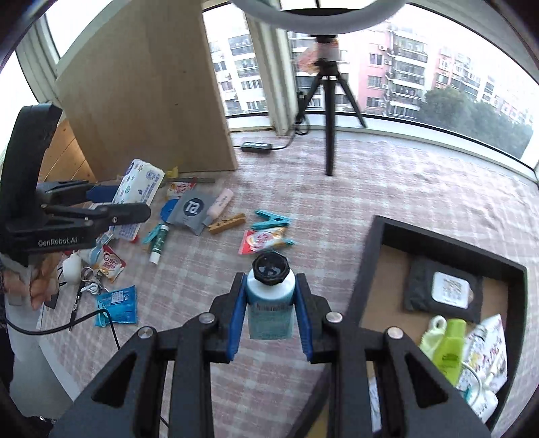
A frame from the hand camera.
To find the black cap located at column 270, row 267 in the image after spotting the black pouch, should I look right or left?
left

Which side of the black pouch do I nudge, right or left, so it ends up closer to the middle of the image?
right

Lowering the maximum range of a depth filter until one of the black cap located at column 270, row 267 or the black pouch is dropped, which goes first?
the black pouch

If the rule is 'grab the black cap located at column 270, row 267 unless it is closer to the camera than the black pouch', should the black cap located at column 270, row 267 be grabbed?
no

